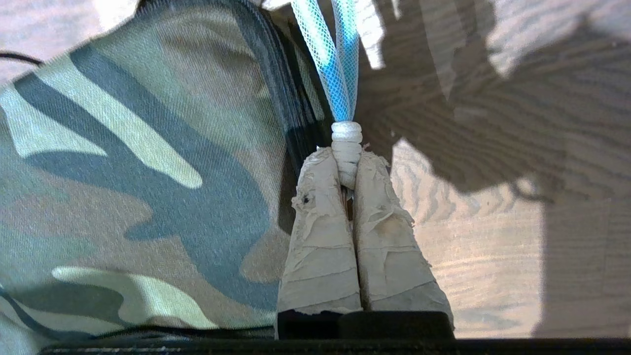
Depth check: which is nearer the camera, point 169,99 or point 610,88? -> Point 169,99 is in front.
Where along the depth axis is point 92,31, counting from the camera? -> Its depth is about 305 millimeters.
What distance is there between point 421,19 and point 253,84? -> Roughly 205 millimeters.
